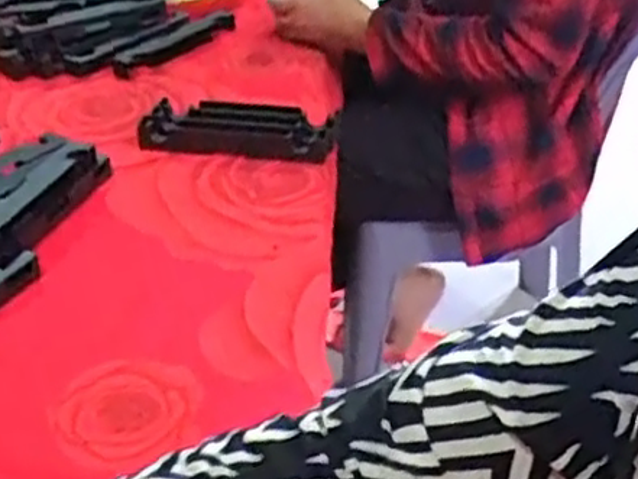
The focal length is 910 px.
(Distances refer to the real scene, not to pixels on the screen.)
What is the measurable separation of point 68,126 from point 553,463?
0.818 m

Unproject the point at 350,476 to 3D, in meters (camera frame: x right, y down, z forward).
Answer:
(0.012, 0.092, 0.349)

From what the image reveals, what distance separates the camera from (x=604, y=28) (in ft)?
3.406

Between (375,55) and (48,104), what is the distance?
0.396m

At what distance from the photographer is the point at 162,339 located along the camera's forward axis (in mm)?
687

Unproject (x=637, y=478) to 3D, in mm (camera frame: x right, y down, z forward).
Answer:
(93, 70, 268)

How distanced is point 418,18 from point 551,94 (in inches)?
7.24

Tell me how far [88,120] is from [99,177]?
0.182m

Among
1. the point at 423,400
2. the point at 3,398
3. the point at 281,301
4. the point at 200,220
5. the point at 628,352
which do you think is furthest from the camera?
the point at 200,220

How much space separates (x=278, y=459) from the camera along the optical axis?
0.351m

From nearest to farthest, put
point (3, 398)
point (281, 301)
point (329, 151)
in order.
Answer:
point (3, 398) → point (281, 301) → point (329, 151)

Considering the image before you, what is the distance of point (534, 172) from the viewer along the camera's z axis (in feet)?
3.708

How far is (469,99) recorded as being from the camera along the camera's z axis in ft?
3.528

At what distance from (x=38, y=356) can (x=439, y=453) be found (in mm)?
396

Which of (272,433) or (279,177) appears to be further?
(279,177)

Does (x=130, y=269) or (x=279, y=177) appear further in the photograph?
(x=279, y=177)

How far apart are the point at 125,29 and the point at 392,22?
0.340 meters

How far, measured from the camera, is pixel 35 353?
643 millimetres

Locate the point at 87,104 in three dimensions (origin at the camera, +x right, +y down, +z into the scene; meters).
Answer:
(-0.274, -0.159, 1.062)

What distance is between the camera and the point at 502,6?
3.250 ft

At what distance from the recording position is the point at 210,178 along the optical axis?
0.911 meters

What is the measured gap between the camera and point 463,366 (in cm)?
33.3

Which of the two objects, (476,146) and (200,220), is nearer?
(200,220)
